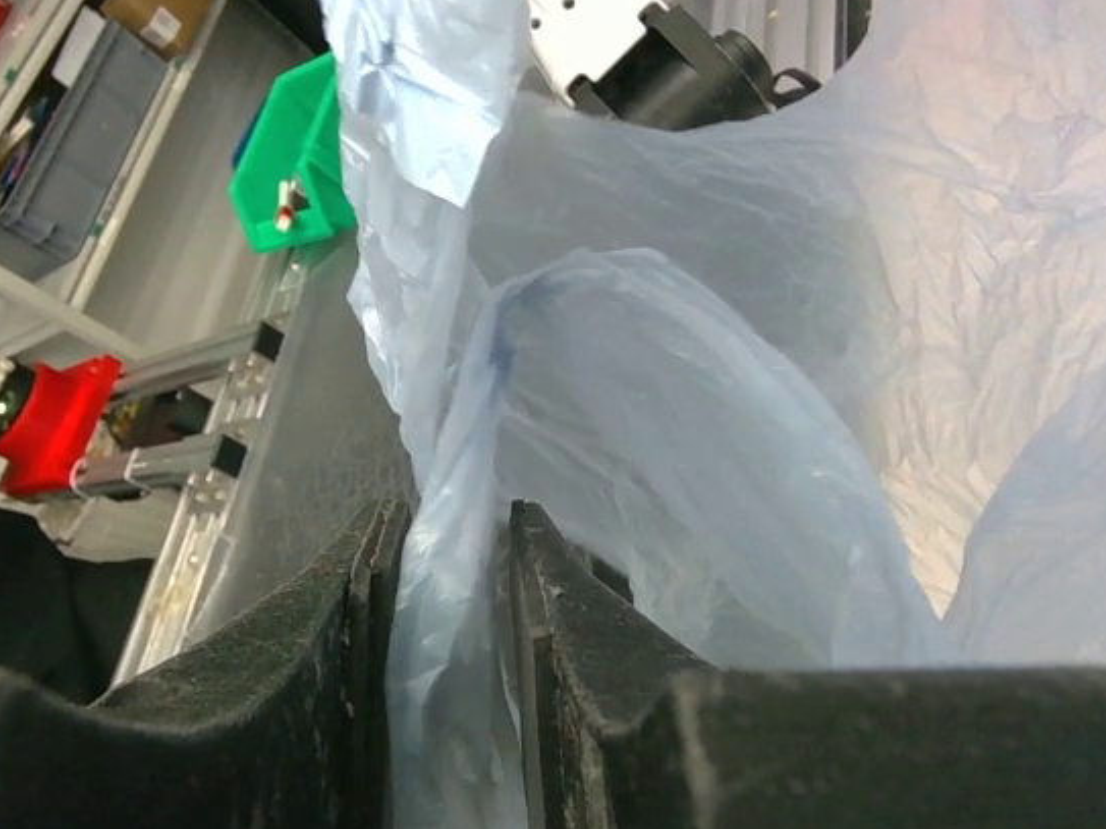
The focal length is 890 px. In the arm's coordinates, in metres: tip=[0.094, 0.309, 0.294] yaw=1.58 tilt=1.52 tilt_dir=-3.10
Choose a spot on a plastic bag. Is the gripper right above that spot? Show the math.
Plastic bag: at (931, 235)
Spot straight below the gripper: (931, 814)
Gap right in the image ≈ 0.078 m
Gap up in the image ≈ 0.258 m
Image right, in the arm's axes = (cos(yaw), sin(yaw)) = (cos(1.58), sin(1.58)) = (-0.009, 1.000)
Image up, in the arm's axes = (-sin(yaw), cos(yaw)) = (-1.000, -0.009)
Move = gap right × image right + gap up × image up = 0.078 × (-0.009, 1.000) + 0.258 × (-1.000, -0.009) = (-0.259, 0.076) m
New position = tip + move = (0.094, 0.309) + (-0.259, 0.076) = (-0.165, 0.385) m
Distance to move = √((-0.259)² + 0.076²) = 0.270 m
Lined up (within 0.02 m)? 0.270 ≥ 0.02, so no
